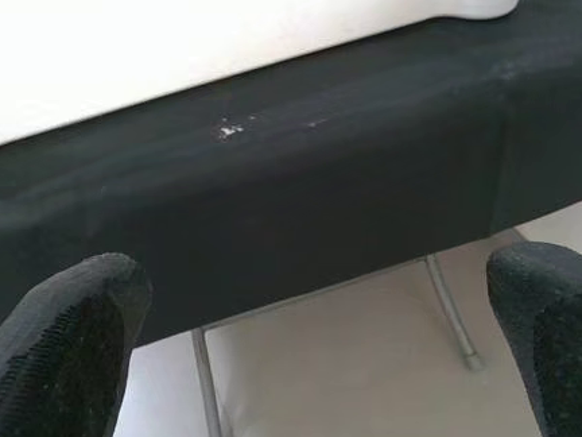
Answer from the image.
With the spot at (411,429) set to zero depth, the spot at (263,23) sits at -23.7 inches.
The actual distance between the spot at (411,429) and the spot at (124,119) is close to 30.3 inches.
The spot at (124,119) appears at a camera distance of 10.1 inches.
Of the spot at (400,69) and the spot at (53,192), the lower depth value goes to the spot at (53,192).
